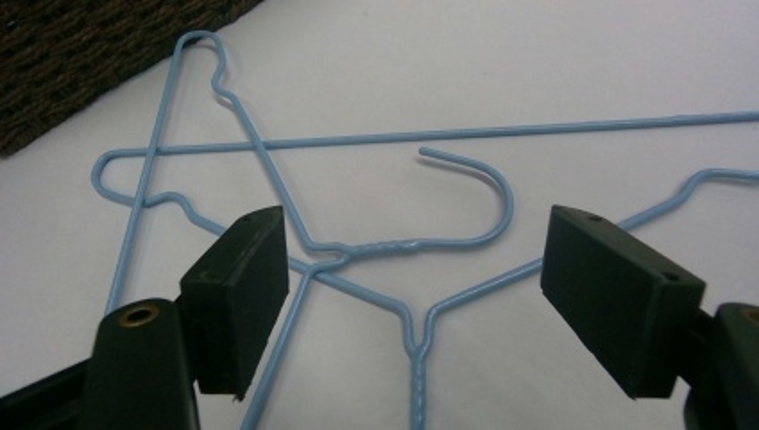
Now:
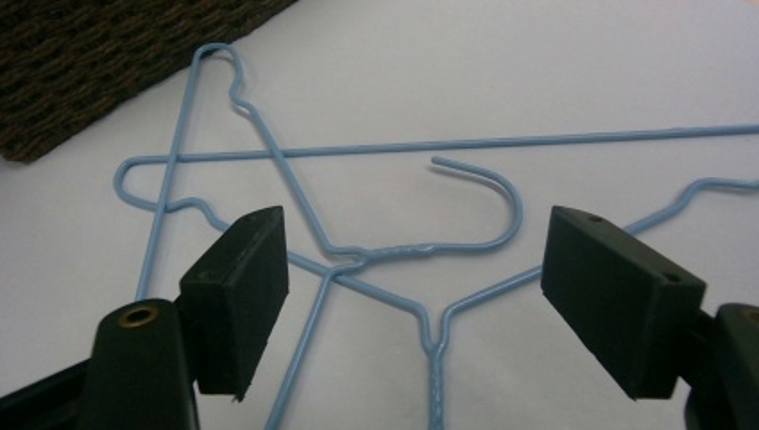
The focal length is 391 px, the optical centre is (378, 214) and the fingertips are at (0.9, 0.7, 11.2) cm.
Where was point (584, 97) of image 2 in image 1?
[581, 84]
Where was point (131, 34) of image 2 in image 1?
[109, 22]
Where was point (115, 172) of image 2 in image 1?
[93, 166]
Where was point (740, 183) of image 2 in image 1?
[745, 174]
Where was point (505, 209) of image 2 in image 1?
[495, 203]
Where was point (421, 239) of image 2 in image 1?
[406, 234]
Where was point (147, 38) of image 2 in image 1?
[126, 26]
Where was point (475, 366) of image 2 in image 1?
[460, 369]
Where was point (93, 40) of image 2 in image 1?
[69, 27]
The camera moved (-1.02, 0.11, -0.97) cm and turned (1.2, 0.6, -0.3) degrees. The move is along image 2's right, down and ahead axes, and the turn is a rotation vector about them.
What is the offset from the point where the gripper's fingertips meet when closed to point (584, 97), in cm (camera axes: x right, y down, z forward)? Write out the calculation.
Same point in image 1: (581, 84)
Lens distortion: small
With the camera's turn undone = (581, 84) rotated by (-1.2, -0.6, 0.3) degrees = (575, 95)
Parallax in x = 575 - 584 = -9 px, too small to triangulate
Estimated depth ≈ 23.8 cm
Right of the camera = (x - centre x) · depth / focal length = (584 - 378) · 23.8 / 391 = 12.5 cm
Down from the camera = (y - centre y) · depth / focal length = (97 - 214) · 23.8 / 391 = -7.1 cm
Offset = (right, down, depth) - fingertips = (12.5, -7.1, 23.8) - (0.9, 0.7, 11.2) = (11.6, -7.8, 12.6) cm
Would closing now pinch that exact spot? no
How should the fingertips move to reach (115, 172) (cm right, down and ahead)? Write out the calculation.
Same point in image 1: (93, 166)
Lens distortion: small
With the camera's turn undone = (93, 166) rotated by (-1.2, -0.6, 0.3) degrees = (88, 172)
Parallax in x = 88 - 115 = -27 px
Pixels from centre = 88 - 378 = -290 px
Depth = (focal length · move right - pixels from centre · move ahead) / parallax = (391 · (-1.02) - (-290) · (-0.97)) / (-27) = (-398.82 - 281.3) / (-27) = -680.12 / (-27) = 25.2 cm
Right of the camera ≈ -17.2 cm
Down from the camera ≈ -2.7 cm
Offset = (right, down, depth) - fingertips = (-17.2, -2.7, 25.2) - (0.9, 0.7, 11.2) = (-18.1, -3.4, 14.0) cm
Would closing now pinch that exact spot? no
